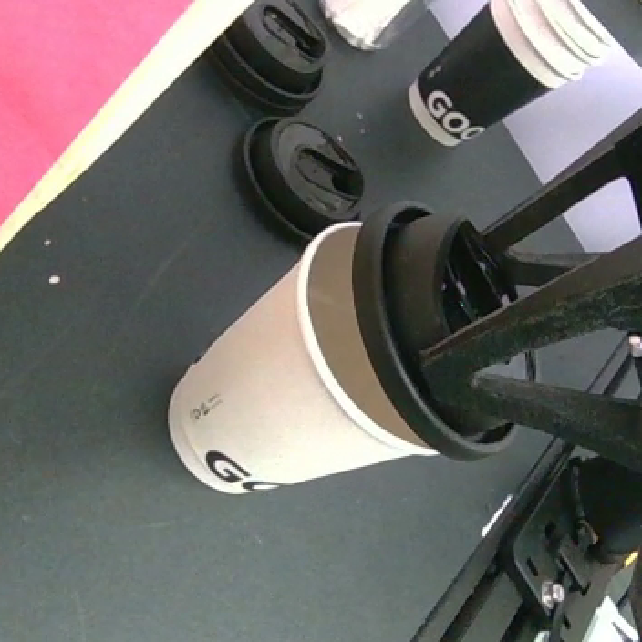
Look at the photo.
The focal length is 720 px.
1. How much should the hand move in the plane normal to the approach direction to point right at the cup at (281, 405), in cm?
1.1 to the left / 6.0 down
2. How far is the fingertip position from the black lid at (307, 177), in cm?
32.9
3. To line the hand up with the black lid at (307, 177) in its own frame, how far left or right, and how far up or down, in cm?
0.6 to the left / 3.6 down
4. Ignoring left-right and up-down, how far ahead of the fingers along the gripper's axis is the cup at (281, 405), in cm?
12.9
